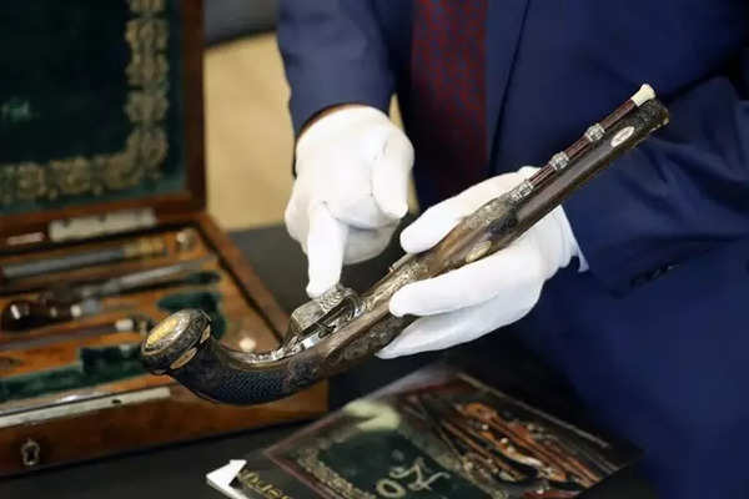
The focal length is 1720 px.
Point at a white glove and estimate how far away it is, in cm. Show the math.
Pixel: (478, 280)
Edges: (378, 354), (561, 207)
Span in pixels = √((561 - 378)² + (354 - 207)²) = 235 px
Actual span ≈ 16.9 cm
Depth = focal length · actual span / span in pixels = 1720 · 16.9 / 235 = 123.7 cm
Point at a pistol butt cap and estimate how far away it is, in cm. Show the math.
Pixel: (174, 341)
Edges: (145, 366), (205, 313)
Span in pixels = √((205 - 145)² + (366 - 313)²) = 80 px
Actual span ≈ 5.3 cm
Depth = focal length · actual span / span in pixels = 1720 · 5.3 / 80 = 114.0 cm
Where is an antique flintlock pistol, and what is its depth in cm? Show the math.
Pixel: (366, 313)
Edges: (190, 388), (665, 122)
Span in pixels = √((665 - 190)² + (388 - 122)²) = 544 px
Actual span ≈ 38.1 cm
Depth = focal length · actual span / span in pixels = 1720 · 38.1 / 544 = 120.5 cm
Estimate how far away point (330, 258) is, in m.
1.298
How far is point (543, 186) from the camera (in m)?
1.202
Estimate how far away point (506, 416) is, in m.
1.368
